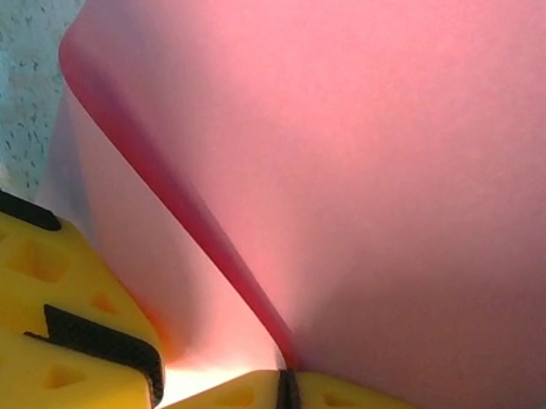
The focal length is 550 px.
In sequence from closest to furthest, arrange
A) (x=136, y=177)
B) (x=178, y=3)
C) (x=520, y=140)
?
(x=520, y=140), (x=178, y=3), (x=136, y=177)

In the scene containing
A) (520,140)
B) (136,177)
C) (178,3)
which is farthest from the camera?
(136,177)

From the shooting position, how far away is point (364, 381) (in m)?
0.08

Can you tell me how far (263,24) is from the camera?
0.242ft

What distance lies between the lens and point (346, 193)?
0.07 m

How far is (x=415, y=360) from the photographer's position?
7.4cm

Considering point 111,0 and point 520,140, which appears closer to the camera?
point 520,140

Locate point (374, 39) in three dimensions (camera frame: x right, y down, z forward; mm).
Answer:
(12, -19, 63)

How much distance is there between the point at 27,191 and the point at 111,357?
0.07 meters

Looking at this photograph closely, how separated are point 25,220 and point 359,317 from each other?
0.243 ft

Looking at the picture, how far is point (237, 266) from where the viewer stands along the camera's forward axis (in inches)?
3.73

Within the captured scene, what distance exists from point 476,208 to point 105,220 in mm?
86

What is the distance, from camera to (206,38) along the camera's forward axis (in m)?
0.08

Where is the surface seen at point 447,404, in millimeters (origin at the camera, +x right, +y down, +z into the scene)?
(23, 26, 73)

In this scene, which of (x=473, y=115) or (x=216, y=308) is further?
(x=216, y=308)

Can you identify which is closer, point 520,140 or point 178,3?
point 520,140

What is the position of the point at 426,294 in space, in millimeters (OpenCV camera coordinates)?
(19, 11, 70)

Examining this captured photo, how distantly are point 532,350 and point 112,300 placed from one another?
0.07m

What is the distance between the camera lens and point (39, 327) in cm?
9.8

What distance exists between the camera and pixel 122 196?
0.12 m

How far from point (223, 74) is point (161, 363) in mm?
55

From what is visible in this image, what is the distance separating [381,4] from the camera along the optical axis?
0.06 m

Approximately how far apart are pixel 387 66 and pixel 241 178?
0.03 meters
